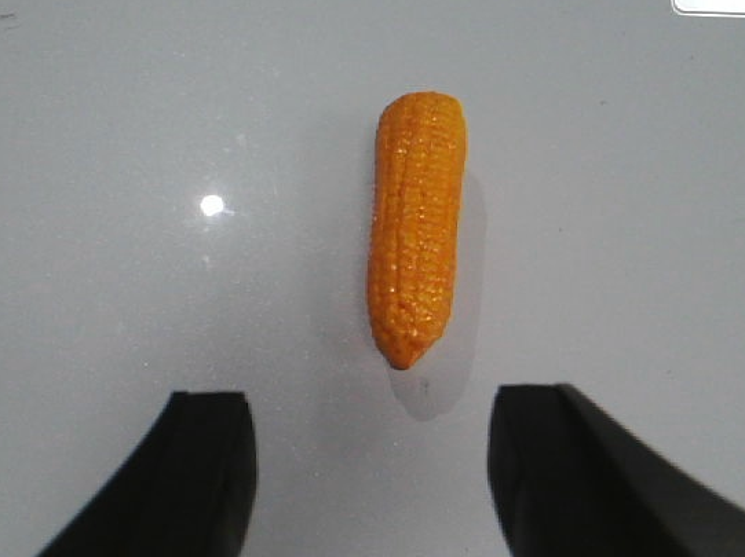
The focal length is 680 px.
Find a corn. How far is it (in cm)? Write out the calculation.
Pixel: (420, 136)
Edge pixels: (406, 368), (424, 92)
Size in the image = √((424 - 406)² + (368 - 92)²) = 277 px
True size ≈ 13.1 cm
Distance = focal length · true size / size in the image = 680 · 13.1 / 277 = 32.2 cm
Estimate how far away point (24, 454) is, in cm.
29.4
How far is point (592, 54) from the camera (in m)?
0.388
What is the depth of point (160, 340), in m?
0.316
